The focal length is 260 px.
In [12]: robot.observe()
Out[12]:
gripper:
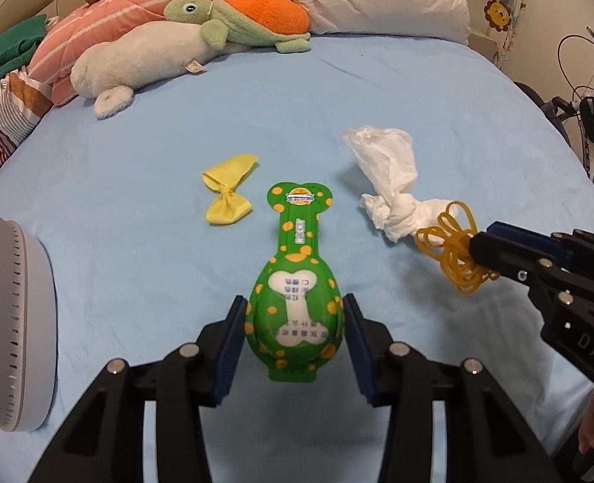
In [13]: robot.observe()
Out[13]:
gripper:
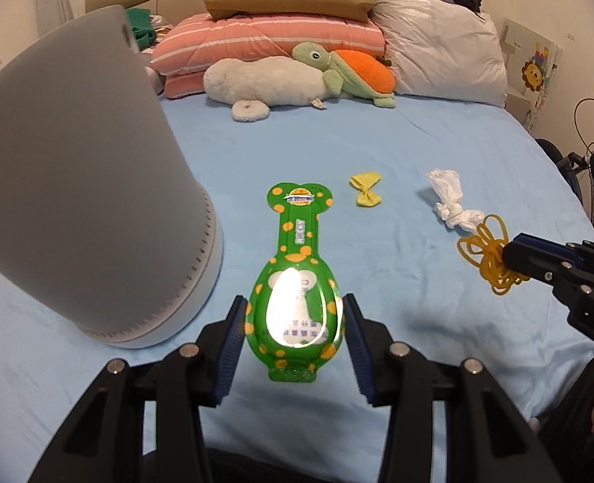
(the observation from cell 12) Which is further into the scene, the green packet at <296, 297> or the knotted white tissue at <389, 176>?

The farther one is the knotted white tissue.

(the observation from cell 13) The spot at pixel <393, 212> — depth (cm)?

The spot at pixel <393, 212> sits about 33.2 cm away.

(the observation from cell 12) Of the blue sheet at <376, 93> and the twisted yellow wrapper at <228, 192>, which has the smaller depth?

Pretty sure it's the twisted yellow wrapper.

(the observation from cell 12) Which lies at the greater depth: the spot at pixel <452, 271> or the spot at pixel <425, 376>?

It's the spot at pixel <452, 271>.

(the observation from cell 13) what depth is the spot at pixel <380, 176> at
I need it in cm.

It's roughly 36.0 cm from the lens.

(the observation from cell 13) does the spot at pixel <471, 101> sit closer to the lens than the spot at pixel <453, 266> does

No.

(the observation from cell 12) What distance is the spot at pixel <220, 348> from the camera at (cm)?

Approximately 8.1 cm.

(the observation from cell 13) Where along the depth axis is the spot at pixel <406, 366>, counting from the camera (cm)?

Around 6.8 cm.

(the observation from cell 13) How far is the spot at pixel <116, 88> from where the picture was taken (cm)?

Roughly 10.6 cm from the viewpoint.

